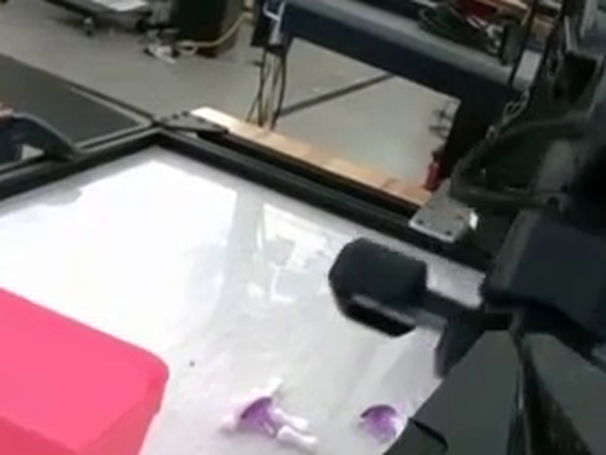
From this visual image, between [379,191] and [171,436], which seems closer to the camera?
[171,436]

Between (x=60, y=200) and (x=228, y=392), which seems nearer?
(x=228, y=392)

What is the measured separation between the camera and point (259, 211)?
2.283 feet

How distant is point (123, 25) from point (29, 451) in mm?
4462

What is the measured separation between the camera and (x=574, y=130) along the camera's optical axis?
287 millimetres

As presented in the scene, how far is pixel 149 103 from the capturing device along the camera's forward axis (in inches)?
140.88

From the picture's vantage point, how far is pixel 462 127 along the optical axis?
103.4 centimetres

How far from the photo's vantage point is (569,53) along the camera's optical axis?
33.0cm

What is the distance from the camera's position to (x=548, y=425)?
0.266ft

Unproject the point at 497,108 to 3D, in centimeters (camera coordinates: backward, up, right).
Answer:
(-98.3, 17.1, 27.7)

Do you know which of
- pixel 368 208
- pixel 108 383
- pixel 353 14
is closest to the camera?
pixel 108 383

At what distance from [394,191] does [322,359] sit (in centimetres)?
34.5

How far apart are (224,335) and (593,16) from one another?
1.026 feet

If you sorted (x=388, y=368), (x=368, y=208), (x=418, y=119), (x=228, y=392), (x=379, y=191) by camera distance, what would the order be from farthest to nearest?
(x=418, y=119), (x=379, y=191), (x=368, y=208), (x=388, y=368), (x=228, y=392)

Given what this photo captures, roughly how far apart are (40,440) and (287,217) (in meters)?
0.355

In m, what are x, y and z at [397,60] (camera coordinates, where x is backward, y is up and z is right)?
(-1.036, 0.245, 0.139)

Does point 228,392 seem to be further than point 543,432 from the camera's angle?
Yes

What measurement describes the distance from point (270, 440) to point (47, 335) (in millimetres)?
131

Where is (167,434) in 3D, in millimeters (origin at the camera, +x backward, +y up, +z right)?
(-407, -113, -71)

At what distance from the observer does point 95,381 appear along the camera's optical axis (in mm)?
369

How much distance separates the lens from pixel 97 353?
14.37 inches

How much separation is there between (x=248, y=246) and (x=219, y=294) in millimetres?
86

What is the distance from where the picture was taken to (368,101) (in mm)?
4381
